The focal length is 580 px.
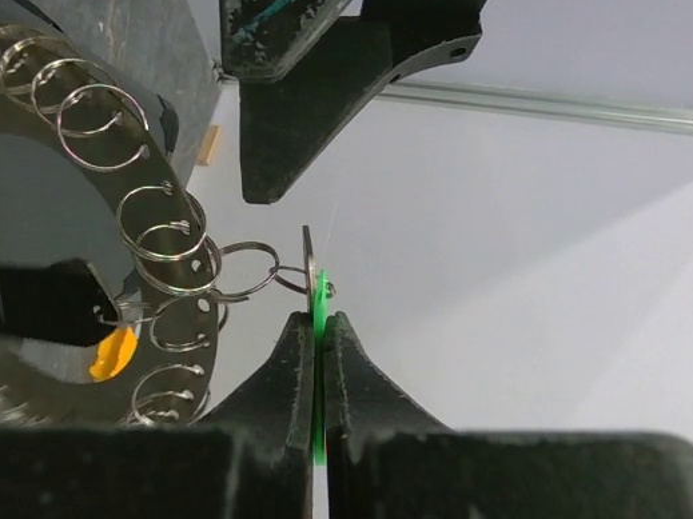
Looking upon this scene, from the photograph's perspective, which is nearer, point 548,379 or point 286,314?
point 548,379

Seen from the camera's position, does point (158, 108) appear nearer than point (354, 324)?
Yes

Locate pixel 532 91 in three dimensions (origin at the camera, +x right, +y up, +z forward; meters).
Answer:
(0.301, 0.274, 0.946)

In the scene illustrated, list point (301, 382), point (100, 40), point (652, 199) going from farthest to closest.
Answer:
point (652, 199) > point (100, 40) > point (301, 382)

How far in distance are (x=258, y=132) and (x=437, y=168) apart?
74.9 centimetres

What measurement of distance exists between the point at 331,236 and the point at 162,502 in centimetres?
86.4

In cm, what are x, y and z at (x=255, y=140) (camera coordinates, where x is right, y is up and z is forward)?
(-3.4, 4.4, 21.1)

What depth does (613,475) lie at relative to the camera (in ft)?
0.11

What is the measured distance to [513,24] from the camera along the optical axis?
839mm

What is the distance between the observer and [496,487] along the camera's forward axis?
1.26 inches

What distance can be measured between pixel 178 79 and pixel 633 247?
0.71m

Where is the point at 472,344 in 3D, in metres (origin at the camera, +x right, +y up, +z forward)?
(0.174, -0.119, 0.811)

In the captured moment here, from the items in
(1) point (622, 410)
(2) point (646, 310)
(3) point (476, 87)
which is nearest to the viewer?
(1) point (622, 410)

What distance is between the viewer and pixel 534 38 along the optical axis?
0.85 meters

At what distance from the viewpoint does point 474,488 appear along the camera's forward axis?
32 millimetres

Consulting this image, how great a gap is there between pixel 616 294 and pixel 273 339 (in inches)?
19.41

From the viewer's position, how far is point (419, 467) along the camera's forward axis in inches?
1.28

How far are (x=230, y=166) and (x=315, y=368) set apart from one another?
0.89 m

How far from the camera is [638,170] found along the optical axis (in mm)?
912

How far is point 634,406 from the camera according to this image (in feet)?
2.51

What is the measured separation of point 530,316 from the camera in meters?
0.82

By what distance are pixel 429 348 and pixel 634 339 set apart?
0.28 metres

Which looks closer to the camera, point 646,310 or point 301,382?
point 301,382
